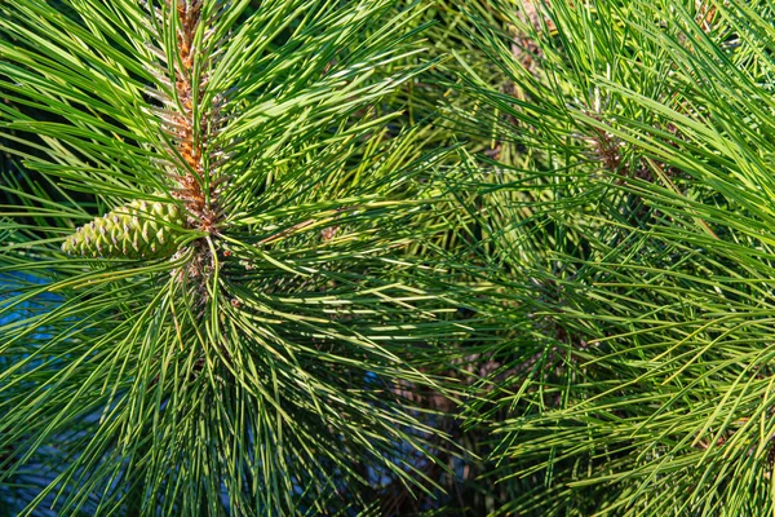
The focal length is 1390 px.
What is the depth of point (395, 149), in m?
0.846
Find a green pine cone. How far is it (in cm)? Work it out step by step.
Location: (129, 233)
Opposite edges: (62, 246), (185, 221)
Apparent size = sqrt((185 - 62)^2 + (246 - 221)^2) = 126 px
Real size ≈ 6.2 cm
Depth = focal length * real size / apparent size = 1390 * 6.2 / 126 = 68.4 cm
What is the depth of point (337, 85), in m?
0.662
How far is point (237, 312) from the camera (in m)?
0.726
